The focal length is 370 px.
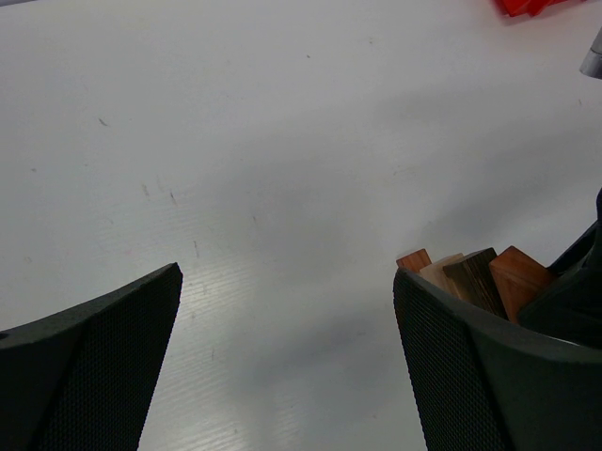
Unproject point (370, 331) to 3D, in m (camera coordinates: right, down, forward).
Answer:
(0.070, 0.103, 0.366)

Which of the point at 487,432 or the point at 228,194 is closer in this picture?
the point at 487,432

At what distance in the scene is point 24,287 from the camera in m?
0.337

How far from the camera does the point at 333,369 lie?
35.3cm

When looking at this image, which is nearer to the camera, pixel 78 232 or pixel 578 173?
pixel 78 232

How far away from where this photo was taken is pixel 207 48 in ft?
1.364

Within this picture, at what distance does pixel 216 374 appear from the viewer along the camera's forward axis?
13.37 inches

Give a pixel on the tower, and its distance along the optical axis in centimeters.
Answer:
[466, 278], 27.2 centimeters

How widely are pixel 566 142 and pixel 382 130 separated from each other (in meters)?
0.235

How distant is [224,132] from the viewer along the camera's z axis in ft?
1.297

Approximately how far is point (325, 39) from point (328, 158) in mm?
153

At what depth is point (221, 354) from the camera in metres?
0.344

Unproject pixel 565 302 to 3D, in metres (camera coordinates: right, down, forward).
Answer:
(0.147, 0.041, 0.201)

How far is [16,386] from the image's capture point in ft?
0.214

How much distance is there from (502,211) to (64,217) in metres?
0.463

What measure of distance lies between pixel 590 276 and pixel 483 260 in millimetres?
89

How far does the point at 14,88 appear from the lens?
379 millimetres

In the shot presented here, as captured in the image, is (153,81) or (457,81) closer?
(153,81)
